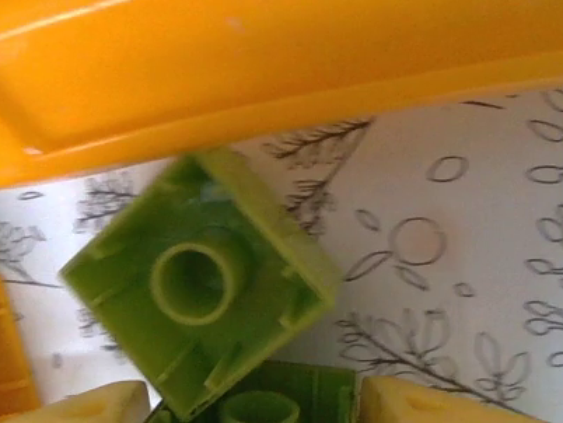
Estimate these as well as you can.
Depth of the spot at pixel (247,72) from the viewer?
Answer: 6.1 cm
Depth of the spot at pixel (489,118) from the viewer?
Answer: 9.5 cm
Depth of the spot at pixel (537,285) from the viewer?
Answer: 9.7 cm
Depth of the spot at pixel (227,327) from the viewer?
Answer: 9.2 cm
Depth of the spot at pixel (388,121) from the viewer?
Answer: 9.7 cm
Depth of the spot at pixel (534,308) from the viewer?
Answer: 9.8 cm
